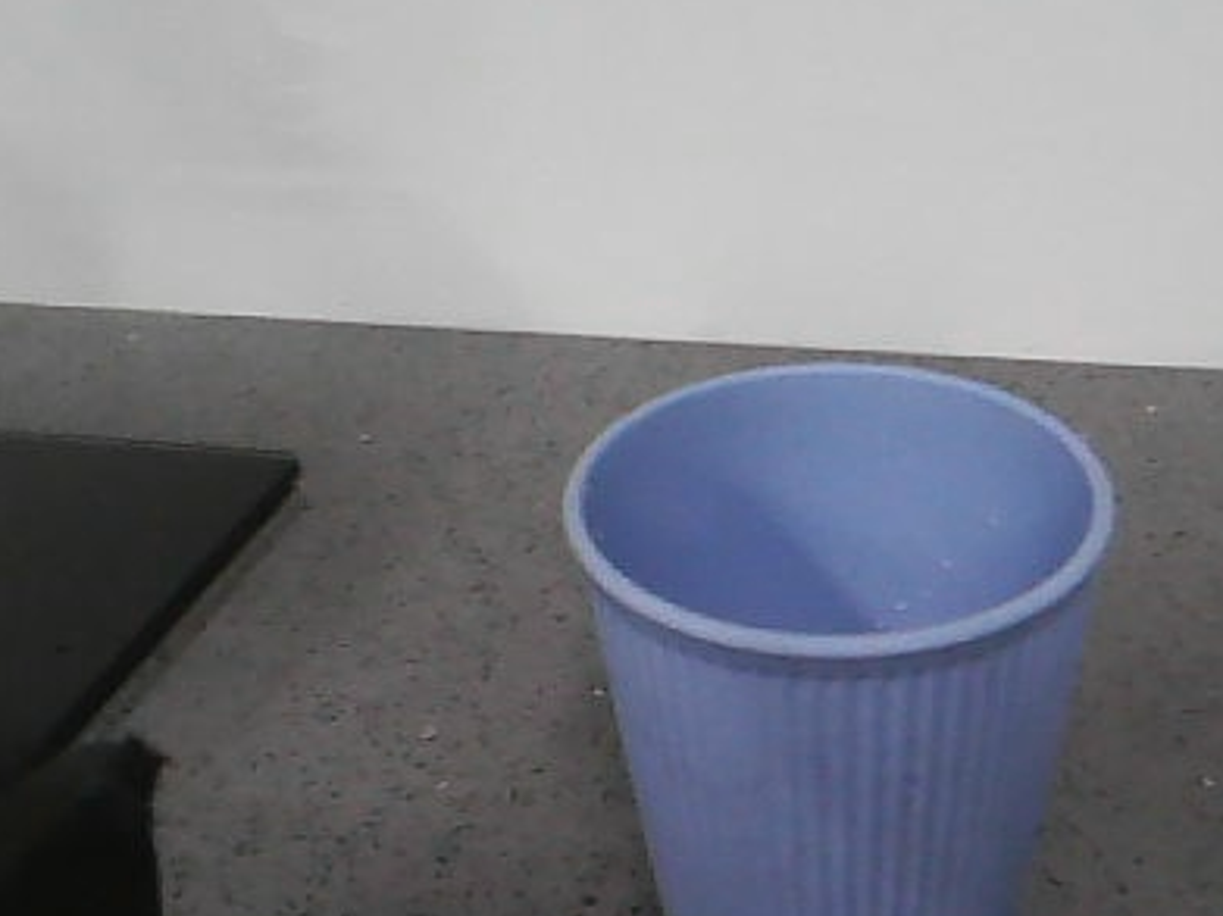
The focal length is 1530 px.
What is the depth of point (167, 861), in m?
0.315
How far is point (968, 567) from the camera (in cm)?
26.4
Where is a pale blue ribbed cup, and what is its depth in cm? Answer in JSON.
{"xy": [839, 558], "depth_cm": 27.3}
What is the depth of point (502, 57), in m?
0.491
